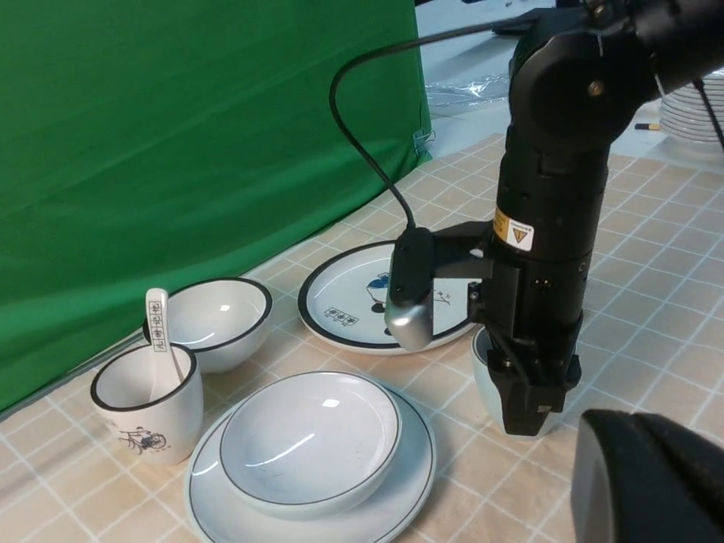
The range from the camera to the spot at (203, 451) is 506 millimeters.
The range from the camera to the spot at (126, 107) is 630 millimeters.
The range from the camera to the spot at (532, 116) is 335 millimeters.
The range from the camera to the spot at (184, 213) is 703 millimeters.
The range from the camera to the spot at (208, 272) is 737 millimeters.
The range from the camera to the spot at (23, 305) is 609 millimeters.
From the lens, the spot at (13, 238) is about 591 millimeters away.
